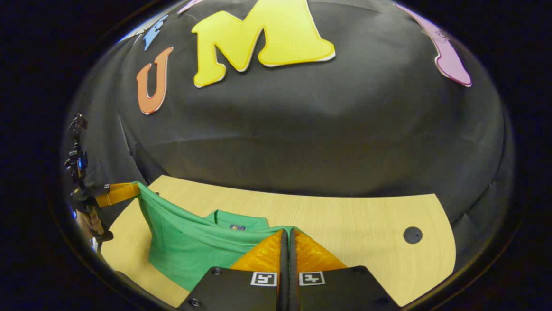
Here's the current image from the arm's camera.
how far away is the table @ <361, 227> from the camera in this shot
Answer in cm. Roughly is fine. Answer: Estimated at 24 cm.
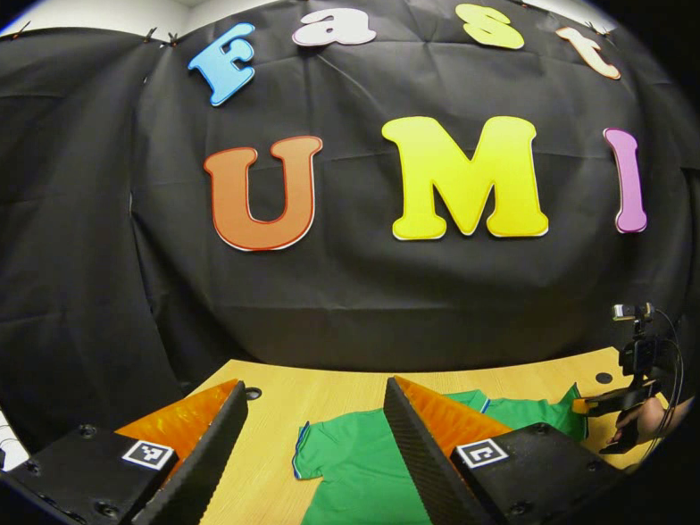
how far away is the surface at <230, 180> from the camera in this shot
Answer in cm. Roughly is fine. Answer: Estimated at 62 cm.
